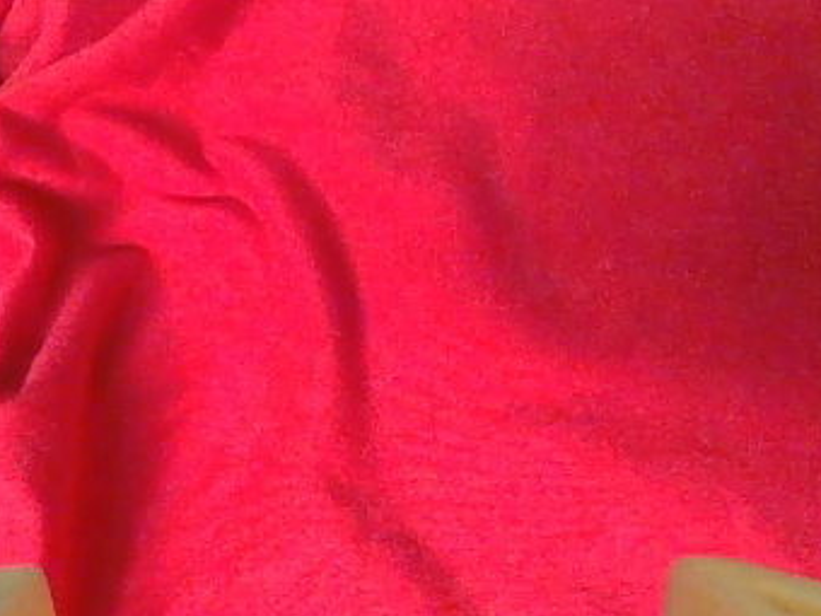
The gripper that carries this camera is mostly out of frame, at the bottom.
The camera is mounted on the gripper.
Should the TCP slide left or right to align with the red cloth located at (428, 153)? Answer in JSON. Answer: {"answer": "right"}
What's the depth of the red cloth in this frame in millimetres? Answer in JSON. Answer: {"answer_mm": 220}
